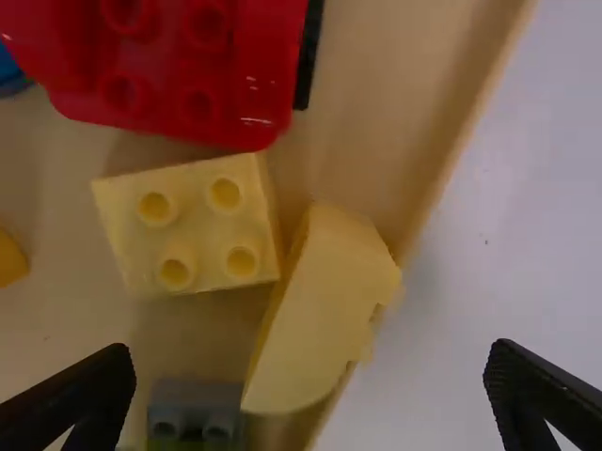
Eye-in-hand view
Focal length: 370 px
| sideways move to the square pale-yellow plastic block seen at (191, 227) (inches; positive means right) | -1 |
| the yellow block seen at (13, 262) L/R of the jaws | left |
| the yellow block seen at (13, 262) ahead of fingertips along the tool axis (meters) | 0.02 |
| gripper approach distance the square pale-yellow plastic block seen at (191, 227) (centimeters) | 1 |
